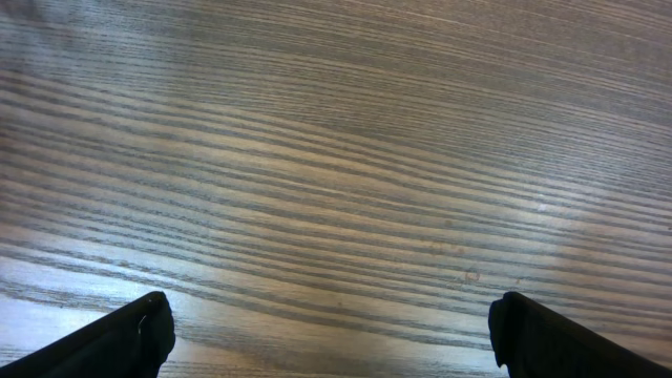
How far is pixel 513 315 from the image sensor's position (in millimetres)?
89

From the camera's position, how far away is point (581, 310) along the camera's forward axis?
0.739 feet

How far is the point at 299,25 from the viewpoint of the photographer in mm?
188

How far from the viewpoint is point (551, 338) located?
0.074m

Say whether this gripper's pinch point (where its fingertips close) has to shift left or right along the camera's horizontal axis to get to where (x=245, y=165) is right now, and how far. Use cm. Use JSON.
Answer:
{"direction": "left", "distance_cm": 5.1}

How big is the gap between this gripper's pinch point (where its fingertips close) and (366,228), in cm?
11.1

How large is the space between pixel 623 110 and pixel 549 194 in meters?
0.071

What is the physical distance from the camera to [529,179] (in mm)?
212

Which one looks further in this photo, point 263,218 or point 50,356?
point 263,218

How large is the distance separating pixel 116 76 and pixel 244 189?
0.090 metres

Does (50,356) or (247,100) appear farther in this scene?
(247,100)

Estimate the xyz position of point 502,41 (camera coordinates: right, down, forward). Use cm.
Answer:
(9.9, -8.9, 20.2)

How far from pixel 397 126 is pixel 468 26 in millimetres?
72

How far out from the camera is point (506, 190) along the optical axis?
0.693 ft

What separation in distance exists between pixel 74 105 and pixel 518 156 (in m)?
0.255

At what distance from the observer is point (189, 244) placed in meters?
0.194

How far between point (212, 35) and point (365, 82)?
0.088m

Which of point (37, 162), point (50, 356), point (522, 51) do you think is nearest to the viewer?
point (50, 356)

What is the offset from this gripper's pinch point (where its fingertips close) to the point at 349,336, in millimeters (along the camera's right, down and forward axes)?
(9, 56, 114)

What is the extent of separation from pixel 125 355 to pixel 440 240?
174 mm

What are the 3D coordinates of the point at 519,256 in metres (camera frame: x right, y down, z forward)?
(0.117, 0.043, 0.217)

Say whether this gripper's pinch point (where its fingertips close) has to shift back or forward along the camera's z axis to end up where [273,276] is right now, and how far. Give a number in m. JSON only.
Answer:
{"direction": "forward", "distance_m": 0.105}

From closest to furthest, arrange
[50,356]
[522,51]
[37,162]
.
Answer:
1. [50,356]
2. [37,162]
3. [522,51]

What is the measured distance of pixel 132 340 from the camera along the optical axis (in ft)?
0.257

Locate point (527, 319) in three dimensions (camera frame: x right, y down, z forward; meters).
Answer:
(0.047, 0.032, 0.083)

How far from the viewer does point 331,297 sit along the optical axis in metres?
0.206

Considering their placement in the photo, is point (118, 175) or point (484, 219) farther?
point (484, 219)
